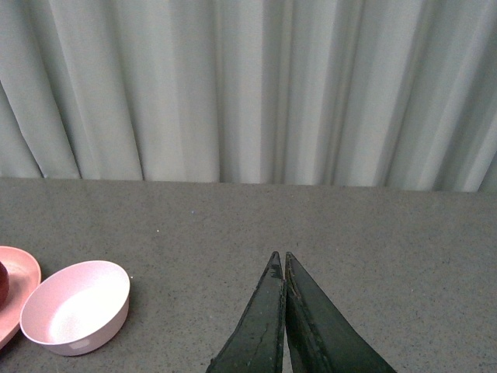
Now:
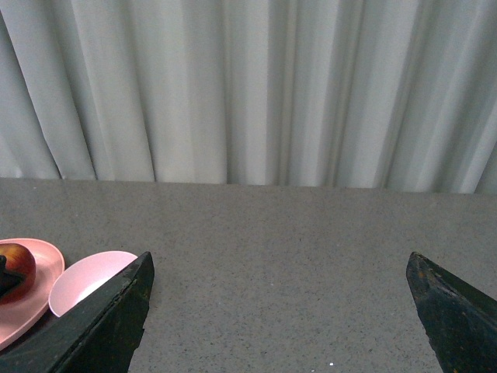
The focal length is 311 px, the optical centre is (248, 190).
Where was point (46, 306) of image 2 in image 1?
[17, 326]
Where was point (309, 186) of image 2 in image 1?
[306, 184]
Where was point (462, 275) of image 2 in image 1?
[469, 282]
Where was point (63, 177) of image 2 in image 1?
[45, 176]
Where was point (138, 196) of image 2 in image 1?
[125, 197]
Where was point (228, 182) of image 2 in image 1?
[221, 180]
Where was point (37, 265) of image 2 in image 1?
[11, 275]
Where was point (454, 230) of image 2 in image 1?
[459, 232]
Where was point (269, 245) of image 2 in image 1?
[264, 251]
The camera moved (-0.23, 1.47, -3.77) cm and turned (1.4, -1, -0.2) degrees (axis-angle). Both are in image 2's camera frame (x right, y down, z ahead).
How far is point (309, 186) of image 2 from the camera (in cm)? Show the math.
In image 1: (306, 184)
Lens distortion: small
Without the rotation = (306, 184) rotated by (-1.4, 1, 0.2) degrees = (312, 192)
Disparity in y = 192 - 186 = 6 px, too small to triangulate
Estimated depth ≈ 74.6 cm
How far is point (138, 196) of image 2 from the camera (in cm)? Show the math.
In image 1: (125, 197)
Lens distortion: small
Without the rotation = (125, 197) rotated by (-1.4, 1, 0.2) degrees = (131, 204)
Disparity in y = 204 - 196 = 8 px, too small to triangulate
Estimated depth ≈ 67.9 cm
